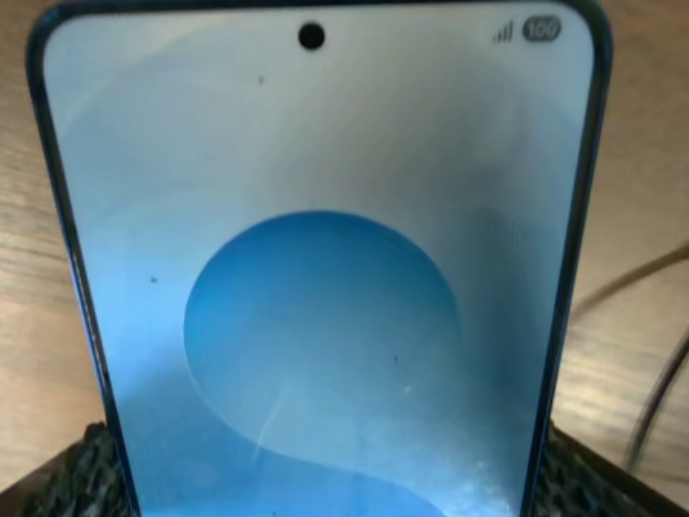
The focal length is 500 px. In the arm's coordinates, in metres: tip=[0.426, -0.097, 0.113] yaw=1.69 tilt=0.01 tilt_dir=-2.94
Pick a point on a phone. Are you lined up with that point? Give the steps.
Phone: at (319, 158)
Going straight down, the gripper lands at: (327, 453)
Gap right in the picture: about -0.001 m
Gap up in the picture: about 0.057 m
Picture right, in the arm's axes = (cos(yaw), sin(yaw)) = (cos(1.69), sin(1.69)) = (-0.119, 0.993)
Picture up, in the arm's axes = (-sin(yaw), cos(yaw)) = (-0.993, -0.119)
Move = gap right * picture right + gap up * picture up = -0.001 * (-0.119, 0.993) + 0.057 * (-0.993, -0.119) = (-0.056, -0.008) m
Target = tip + move = (0.426, -0.097) + (-0.056, -0.008) = (0.370, -0.105) m
Distance to move = sqrt((-0.056)^2 + (-0.008)^2) = 0.057 m
Lined up (within 0.02 m)? 0.057 >= 0.02, so no
